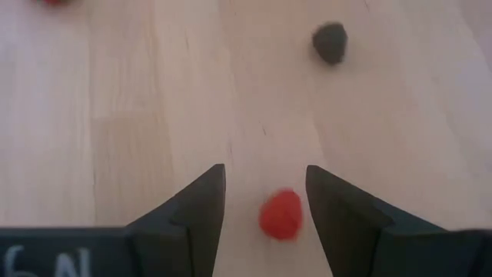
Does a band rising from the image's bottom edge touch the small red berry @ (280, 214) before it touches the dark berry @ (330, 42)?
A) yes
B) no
A
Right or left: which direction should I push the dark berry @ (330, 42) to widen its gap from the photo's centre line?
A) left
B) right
B
